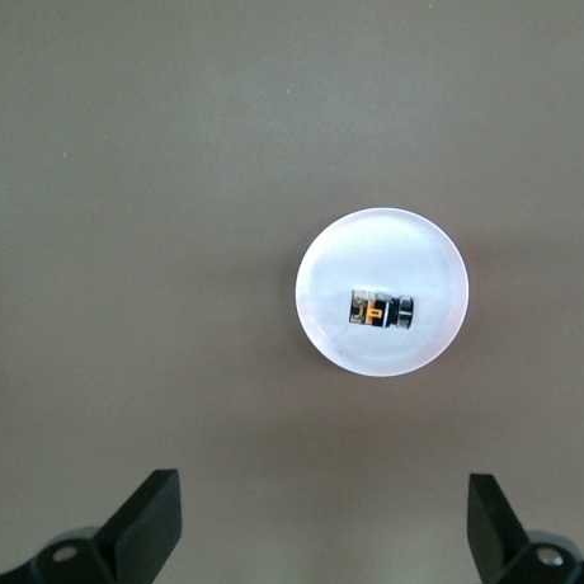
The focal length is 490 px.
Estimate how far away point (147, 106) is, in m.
0.50
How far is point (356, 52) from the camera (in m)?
0.49
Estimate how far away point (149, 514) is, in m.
0.13
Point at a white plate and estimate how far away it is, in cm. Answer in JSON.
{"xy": [385, 250], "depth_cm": 52.6}
